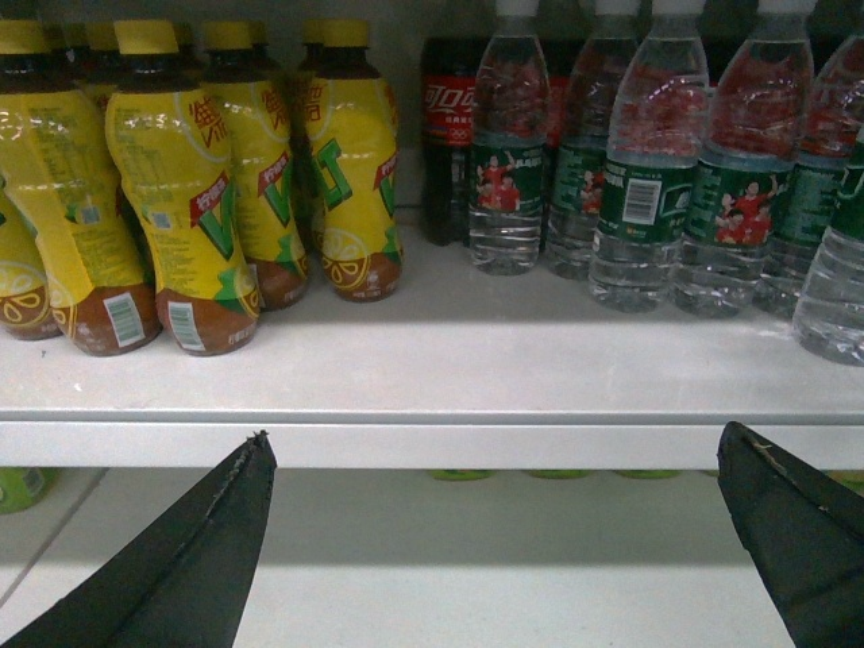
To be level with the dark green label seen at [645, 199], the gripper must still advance 30.7 cm.
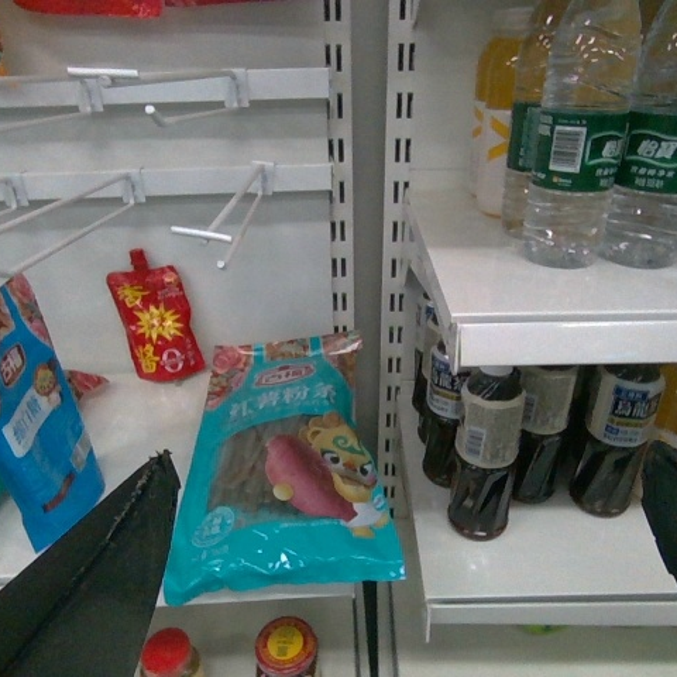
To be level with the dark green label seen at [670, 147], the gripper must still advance 34.9 cm.
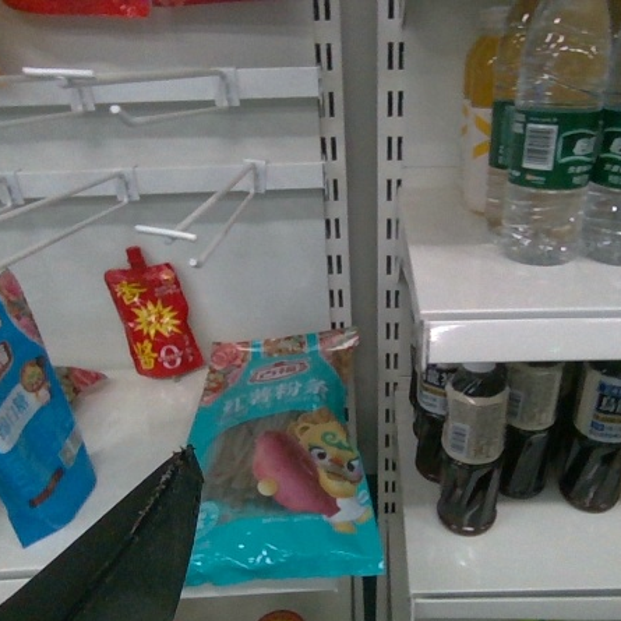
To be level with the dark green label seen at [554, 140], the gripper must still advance 34.9 cm.
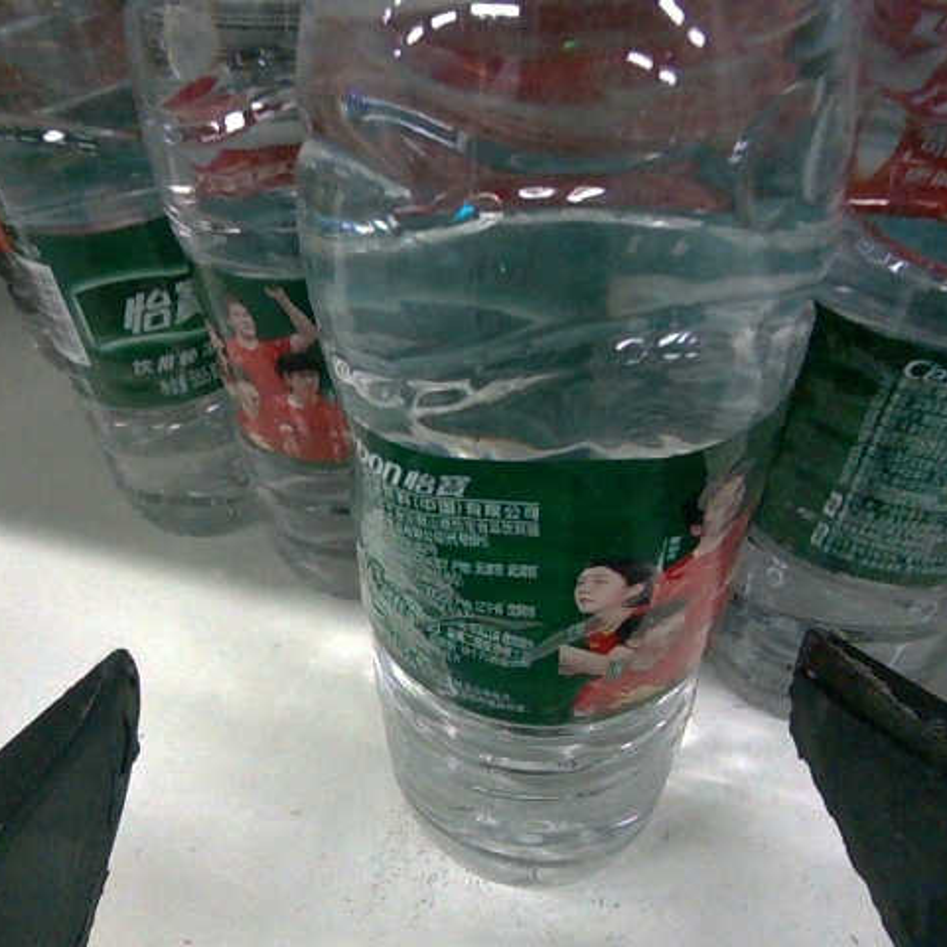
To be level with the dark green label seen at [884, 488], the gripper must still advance 4.8 cm.
